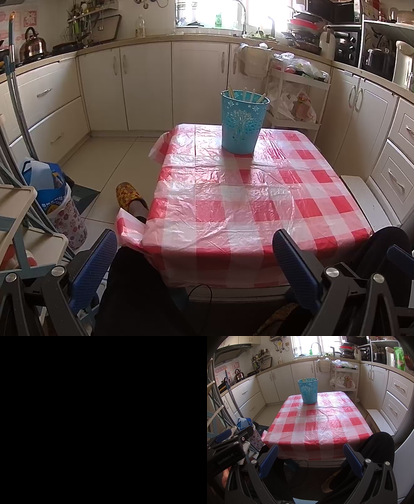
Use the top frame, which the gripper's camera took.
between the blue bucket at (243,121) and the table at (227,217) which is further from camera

My answer is the blue bucket.

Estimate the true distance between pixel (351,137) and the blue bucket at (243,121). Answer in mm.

roughly 890 millimeters

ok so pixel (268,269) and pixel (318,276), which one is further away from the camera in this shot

Pixel (268,269) is farther.

